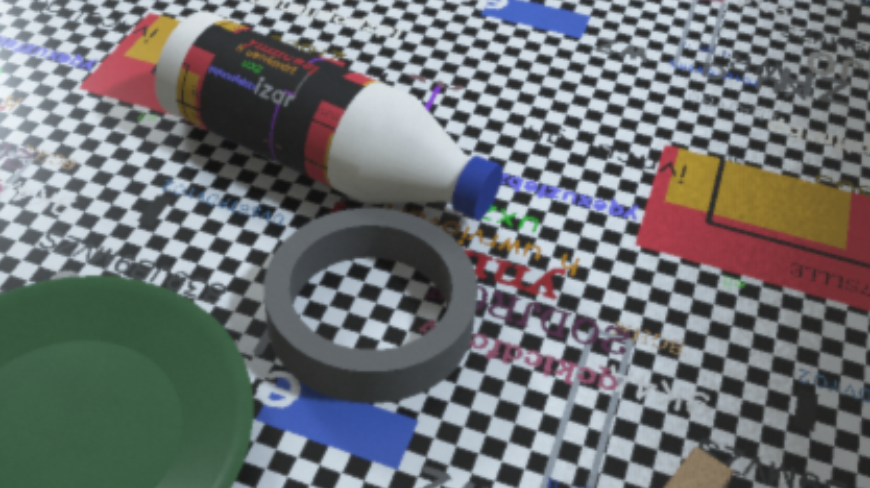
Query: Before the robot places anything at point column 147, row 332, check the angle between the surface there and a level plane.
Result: roughly 19 deg
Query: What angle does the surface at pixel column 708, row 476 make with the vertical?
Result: roughly 90 deg
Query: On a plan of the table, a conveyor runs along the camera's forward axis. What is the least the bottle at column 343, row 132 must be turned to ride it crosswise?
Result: roughly 30 deg
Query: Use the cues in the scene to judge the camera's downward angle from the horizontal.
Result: roughly 47 deg
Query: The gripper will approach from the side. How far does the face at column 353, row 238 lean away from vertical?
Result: roughly 1 deg
